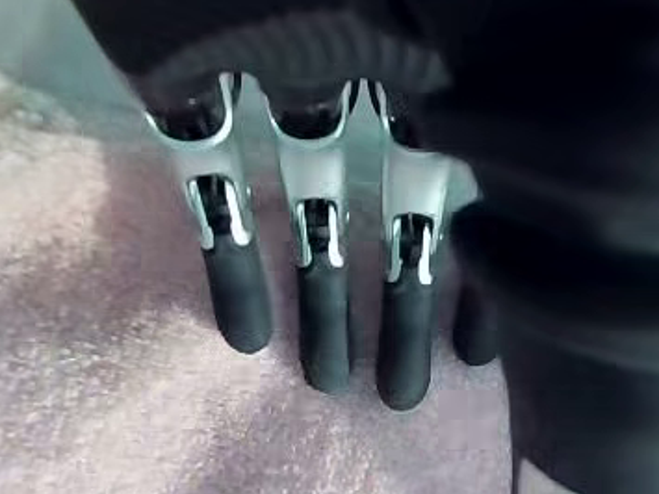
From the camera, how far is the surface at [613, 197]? The depth of the surface at [613, 197] is 43 mm.
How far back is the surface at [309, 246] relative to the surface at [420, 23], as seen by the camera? Subtracting the depth of the surface at [420, 23] from that of the surface at [309, 246] gives 79 mm.
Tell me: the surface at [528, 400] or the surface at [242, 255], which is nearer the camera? Of the surface at [242, 255] and the surface at [528, 400], the one nearer the lens is the surface at [528, 400].
